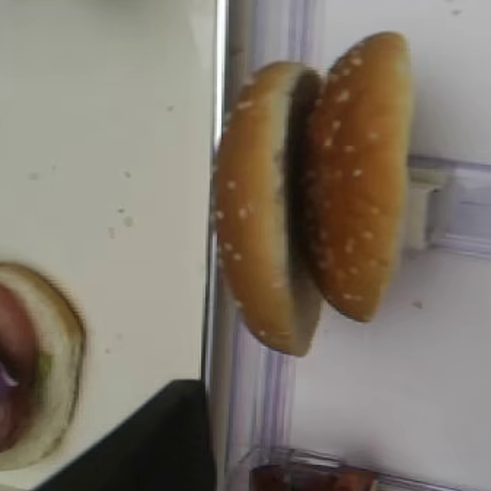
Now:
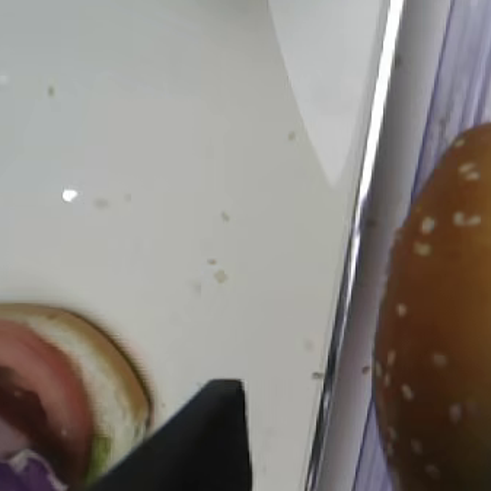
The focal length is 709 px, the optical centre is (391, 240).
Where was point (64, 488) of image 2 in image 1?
[15, 384]
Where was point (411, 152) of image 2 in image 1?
hidden
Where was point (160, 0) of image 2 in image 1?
[69, 19]
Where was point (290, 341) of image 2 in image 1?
[185, 265]
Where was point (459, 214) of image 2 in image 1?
[242, 103]
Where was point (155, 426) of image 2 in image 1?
[87, 347]
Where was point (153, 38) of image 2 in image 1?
[65, 47]
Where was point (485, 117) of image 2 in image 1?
hidden
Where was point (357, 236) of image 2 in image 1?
hidden
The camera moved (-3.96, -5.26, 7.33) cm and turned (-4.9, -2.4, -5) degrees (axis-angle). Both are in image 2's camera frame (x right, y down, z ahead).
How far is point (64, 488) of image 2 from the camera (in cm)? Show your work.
Match in image 1: (15, 384)
Lens distortion: small
With the camera's turn undone = (15, 384) rotated by (4.9, 2.4, 5) degrees = (48, 289)
Shift in y = 289 − 488 = -199 px
Pixels from centre = 289 − 240 = 49 px
Depth = (focal length × move down − pixels from centre × move ahead) / shift = (709 × (-5.26) − 49 × 7.33) / (-199) = (-3729.34 − 359.17) / (-199) = -4088.51 / (-199) = 20.5 cm
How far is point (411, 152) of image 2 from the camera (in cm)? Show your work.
Match in image 1: hidden, so can't triangulate
Depth ≈ 19.6 cm
